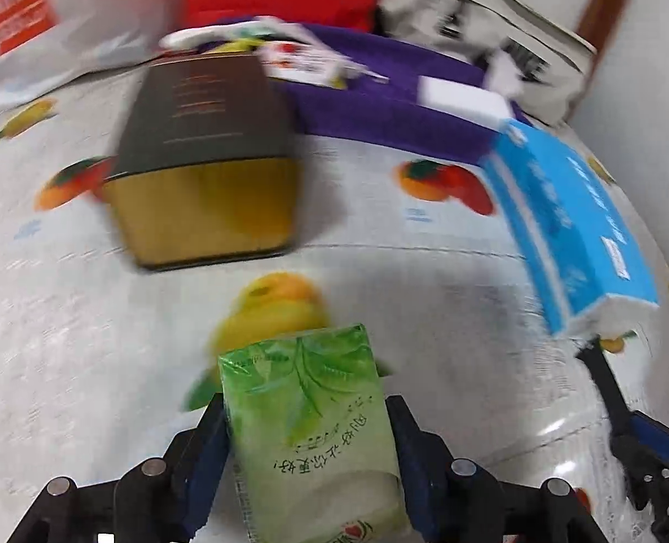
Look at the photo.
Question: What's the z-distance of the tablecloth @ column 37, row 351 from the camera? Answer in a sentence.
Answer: The tablecloth @ column 37, row 351 has a depth from the camera of 10.9 cm.

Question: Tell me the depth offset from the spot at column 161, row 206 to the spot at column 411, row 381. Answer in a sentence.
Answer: From the camera, the spot at column 411, row 381 is more distant than the spot at column 161, row 206 by 2.4 cm.

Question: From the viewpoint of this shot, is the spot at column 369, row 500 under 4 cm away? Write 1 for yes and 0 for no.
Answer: 0

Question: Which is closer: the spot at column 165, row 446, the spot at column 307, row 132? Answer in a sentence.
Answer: When the spot at column 165, row 446 and the spot at column 307, row 132 are compared by distance to the camera, the closer is the spot at column 165, row 446.

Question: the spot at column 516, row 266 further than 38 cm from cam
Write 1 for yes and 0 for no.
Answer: 0

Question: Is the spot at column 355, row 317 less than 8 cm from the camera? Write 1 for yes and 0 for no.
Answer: 0

